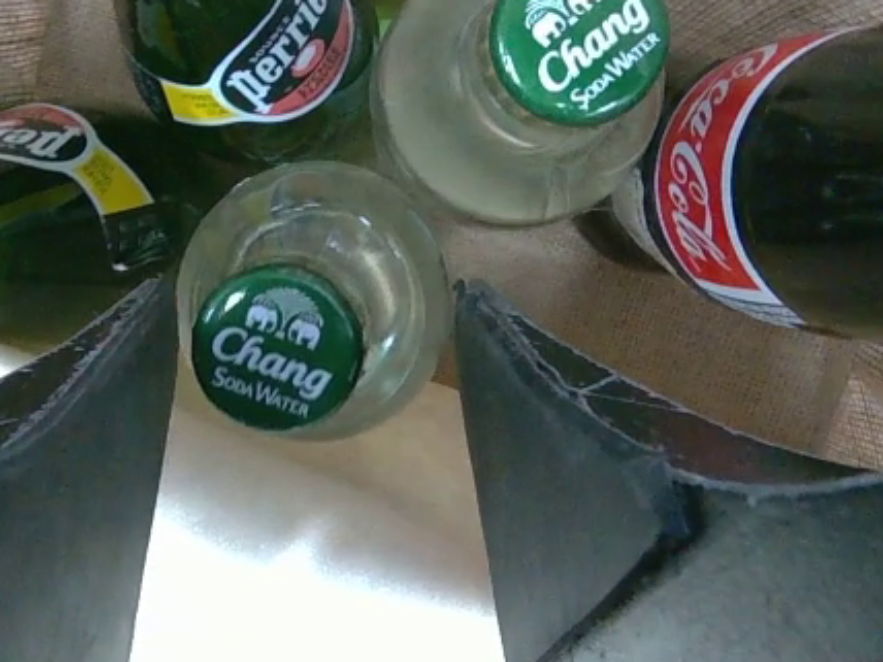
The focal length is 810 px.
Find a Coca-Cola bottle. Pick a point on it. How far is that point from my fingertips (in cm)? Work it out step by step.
Where the fingertips would meet: at (313, 306), depth ~ 14.9 cm
Coca-Cola bottle: at (807, 186), depth ~ 12.7 cm
Ahead = object depth - fingertip depth = 12.7 - 14.9 = -2.2 cm
Right of the fingertips ~ 7.9 cm
Down from the fingertips ~ -2.1 cm
Distance = sqrt(ahead**2 + right**2 + down**2) = sqrt((-2.2)**2 + 7.9**2 + (-2.1)**2) = 8.5 cm
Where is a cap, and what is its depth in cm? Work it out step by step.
Pixel: (578, 27)
Edges: (489, 37), (667, 37)
Span in pixels = 667 - 489 = 178 px
Real span ~ 2.6 cm
Distance from the camera = focal length * real span / span in pixels = 810 * 2.6 / 178 = 11.8 cm
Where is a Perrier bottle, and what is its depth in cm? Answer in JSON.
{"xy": [19, 227], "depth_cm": 15.2}
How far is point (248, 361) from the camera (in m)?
0.12
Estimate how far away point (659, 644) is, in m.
0.07
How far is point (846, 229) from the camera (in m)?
0.12
